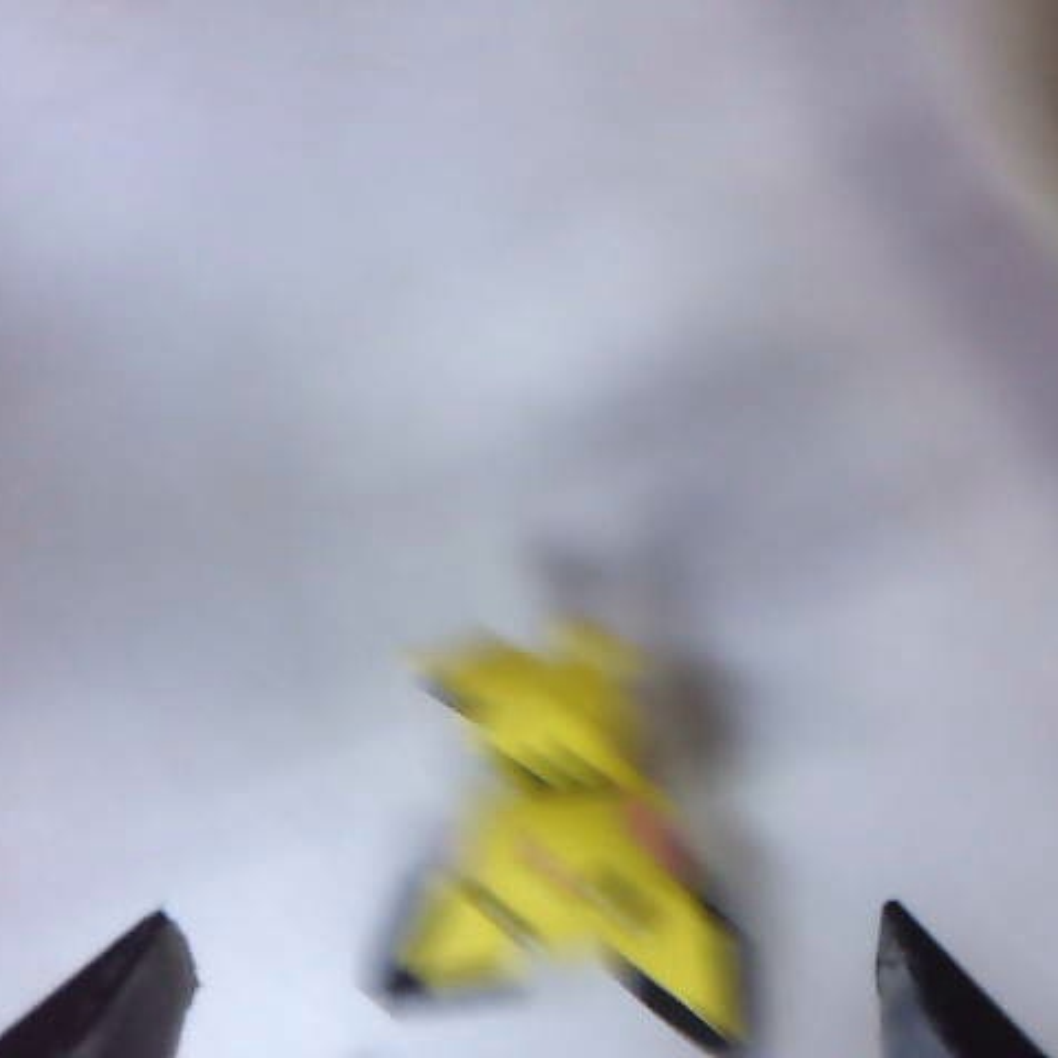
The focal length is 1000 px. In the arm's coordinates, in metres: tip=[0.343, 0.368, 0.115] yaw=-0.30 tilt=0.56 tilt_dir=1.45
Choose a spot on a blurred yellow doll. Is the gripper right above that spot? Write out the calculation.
Blurred yellow doll: at (576, 849)
Where the gripper would land: (620, 769)
Gap right in the picture: about -0.006 m
Gap up in the picture: about -0.011 m
Picture right, in the arm's axes = (cos(yaw), sin(yaw)) = (cos(-0.30), sin(-0.30)) = (0.955, -0.296)
Picture up, in the arm's axes = (-sin(yaw), cos(yaw)) = (0.296, 0.955)
Move = gap right * picture right + gap up * picture up = -0.006 * (0.955, -0.296) + (-0.011) * (0.296, 0.955) = (-0.009, -0.009) m
Goal = tip + move = (0.343, 0.368) + (-0.009, -0.009) = (0.334, 0.359) m
Length of the move = sqrt((-0.009)^2 + (-0.009)^2) = 0.013 m
Lined up (within 0.02 m)? 0.013 < 0.02, so yes
